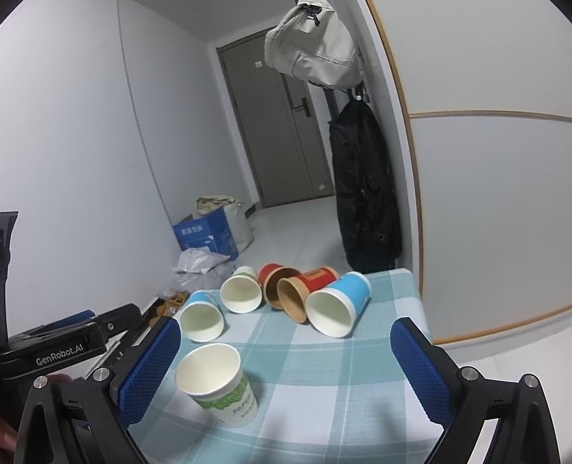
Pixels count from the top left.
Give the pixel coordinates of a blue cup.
336,304

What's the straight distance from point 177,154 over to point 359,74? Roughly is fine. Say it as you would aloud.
one hundred fifty-nine centimetres

